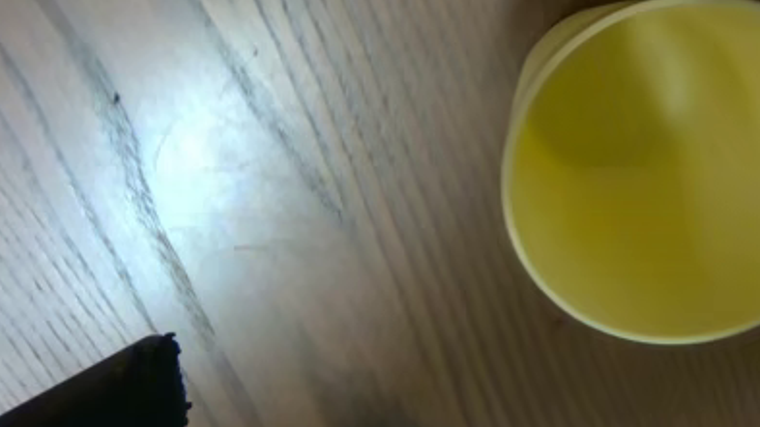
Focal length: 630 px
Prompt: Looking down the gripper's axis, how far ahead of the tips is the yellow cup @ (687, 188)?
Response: About 0.10 meters.

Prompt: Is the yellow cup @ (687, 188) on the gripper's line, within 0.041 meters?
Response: No.

